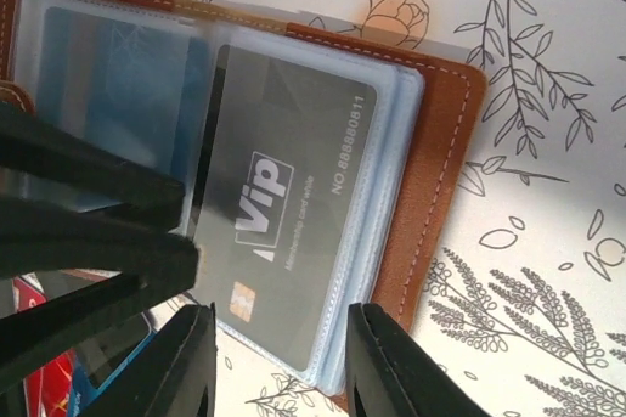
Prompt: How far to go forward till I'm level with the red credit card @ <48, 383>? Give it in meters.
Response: 0.102 meters

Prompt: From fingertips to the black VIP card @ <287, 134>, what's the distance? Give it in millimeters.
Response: 63 millimeters

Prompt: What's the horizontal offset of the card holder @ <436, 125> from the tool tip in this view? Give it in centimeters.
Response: 3.6 centimeters right

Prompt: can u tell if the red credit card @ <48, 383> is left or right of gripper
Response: Left

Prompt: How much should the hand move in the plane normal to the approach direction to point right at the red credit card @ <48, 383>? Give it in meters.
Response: 0.115 meters left and 0.139 meters down

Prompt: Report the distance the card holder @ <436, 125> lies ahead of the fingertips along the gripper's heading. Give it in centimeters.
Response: 4.8 centimeters

